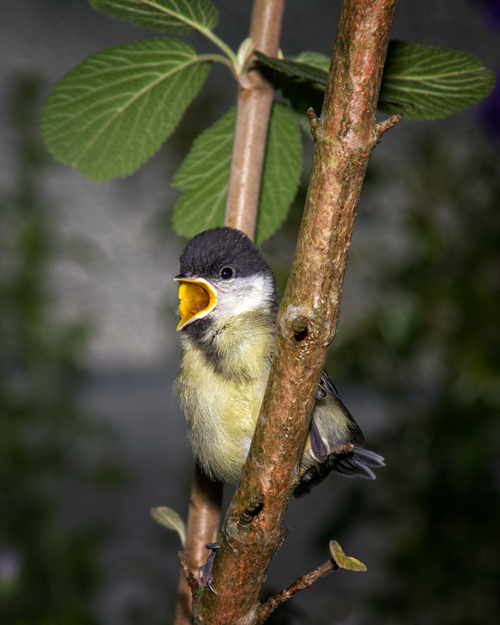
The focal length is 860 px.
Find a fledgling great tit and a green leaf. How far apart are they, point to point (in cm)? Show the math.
Fledgling great tit: at (244, 364), depth ≈ 22.9 cm
Green leaf: at (121, 106), depth ≈ 23.0 cm
Offset across the image ≈ 7.7 cm
Depth offset = 23.0 - 22.9 = 0.1 cm
Distance = √(offset across the image² + depth offset²) = √(7.7² + 0.1²) = 7.7 cm
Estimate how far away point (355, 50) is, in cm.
16.4
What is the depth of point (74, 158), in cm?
23.0
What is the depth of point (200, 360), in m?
0.238
